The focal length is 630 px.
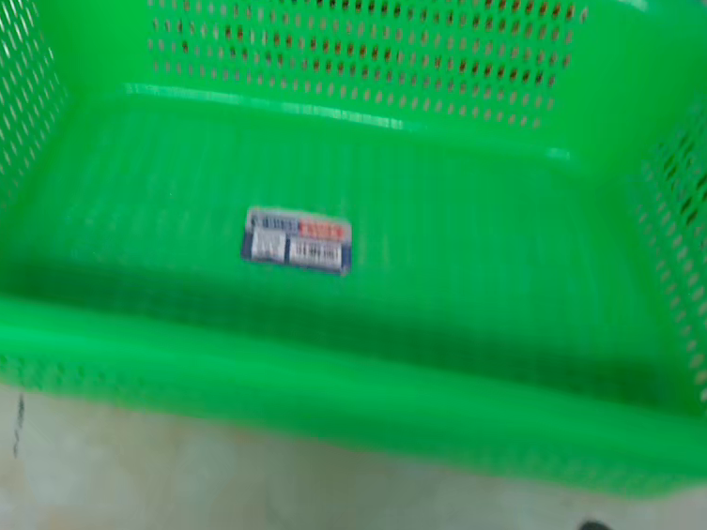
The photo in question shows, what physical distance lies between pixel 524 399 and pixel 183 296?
0.16 meters

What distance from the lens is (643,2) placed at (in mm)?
349

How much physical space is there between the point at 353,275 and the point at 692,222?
15.8cm

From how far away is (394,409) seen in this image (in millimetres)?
180

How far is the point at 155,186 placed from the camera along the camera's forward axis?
0.33 meters

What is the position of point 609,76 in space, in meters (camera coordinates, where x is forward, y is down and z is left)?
(0.371, -0.098, -0.136)

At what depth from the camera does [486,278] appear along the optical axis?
1.097 ft

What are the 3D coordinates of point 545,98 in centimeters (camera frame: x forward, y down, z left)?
(38.8, -9.2, -10.8)

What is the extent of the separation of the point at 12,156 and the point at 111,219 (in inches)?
2.20

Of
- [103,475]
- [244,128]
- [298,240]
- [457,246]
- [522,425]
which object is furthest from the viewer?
[244,128]

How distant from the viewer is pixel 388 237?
13.33 inches

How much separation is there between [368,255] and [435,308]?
1.61 inches

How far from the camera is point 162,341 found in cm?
16.8

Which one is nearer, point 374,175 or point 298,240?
point 298,240

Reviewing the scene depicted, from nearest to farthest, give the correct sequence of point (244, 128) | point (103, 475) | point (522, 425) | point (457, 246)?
point (522, 425) < point (103, 475) < point (457, 246) < point (244, 128)

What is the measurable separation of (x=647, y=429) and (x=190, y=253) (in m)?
0.20

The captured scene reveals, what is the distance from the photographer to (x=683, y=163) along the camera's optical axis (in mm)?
341

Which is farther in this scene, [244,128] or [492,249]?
[244,128]

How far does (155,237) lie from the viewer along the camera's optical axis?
305mm

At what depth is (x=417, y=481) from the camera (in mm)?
268

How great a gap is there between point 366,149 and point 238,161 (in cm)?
7.8

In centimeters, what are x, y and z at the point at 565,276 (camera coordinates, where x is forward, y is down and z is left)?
(34.5, 0.4, -10.3)

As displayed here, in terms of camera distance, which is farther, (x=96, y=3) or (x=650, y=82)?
(x=650, y=82)
